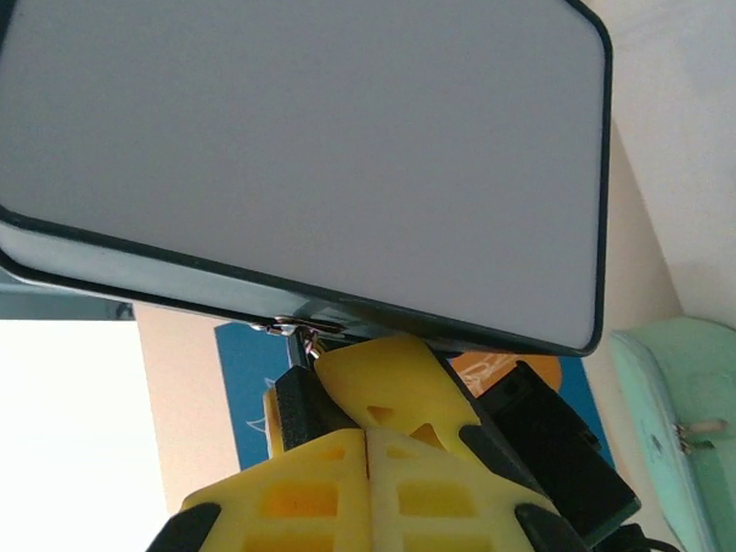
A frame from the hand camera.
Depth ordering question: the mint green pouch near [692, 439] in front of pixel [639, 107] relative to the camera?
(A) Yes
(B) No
A
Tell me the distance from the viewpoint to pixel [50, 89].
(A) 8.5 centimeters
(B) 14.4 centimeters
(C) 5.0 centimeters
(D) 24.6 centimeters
A
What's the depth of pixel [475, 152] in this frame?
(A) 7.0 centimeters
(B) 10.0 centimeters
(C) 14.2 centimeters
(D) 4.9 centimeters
C
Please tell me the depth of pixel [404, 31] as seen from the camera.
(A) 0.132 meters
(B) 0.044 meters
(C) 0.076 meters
A
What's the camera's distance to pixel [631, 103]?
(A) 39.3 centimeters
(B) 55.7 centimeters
B
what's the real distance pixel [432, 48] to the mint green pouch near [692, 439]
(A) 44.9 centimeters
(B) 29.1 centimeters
A
